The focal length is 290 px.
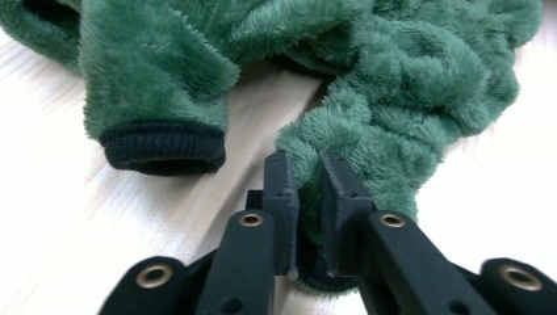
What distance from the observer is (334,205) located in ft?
0.256

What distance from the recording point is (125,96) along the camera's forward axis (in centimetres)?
9.1

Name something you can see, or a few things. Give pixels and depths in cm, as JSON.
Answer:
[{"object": "fleece", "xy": [394, 99], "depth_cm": 11.0}, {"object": "dark ribbed cuff", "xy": [160, 143], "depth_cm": 9.1}]

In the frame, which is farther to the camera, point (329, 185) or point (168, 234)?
point (168, 234)

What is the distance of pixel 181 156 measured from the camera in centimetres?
9.6

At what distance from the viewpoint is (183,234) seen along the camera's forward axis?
0.109 metres

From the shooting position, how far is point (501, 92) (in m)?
0.120

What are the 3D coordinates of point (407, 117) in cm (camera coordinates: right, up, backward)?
(4.9, 1.5, -10.7)

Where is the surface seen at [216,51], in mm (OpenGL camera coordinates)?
(-22, 37, -100)

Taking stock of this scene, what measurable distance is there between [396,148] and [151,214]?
9.5 centimetres

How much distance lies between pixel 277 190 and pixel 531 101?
17.9 centimetres

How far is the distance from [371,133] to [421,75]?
28mm

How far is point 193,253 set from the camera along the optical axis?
0.347 feet

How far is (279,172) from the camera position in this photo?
87mm

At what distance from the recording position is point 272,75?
0.154 metres

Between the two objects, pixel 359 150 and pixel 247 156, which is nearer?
pixel 359 150

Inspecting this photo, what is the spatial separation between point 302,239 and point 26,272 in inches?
3.74
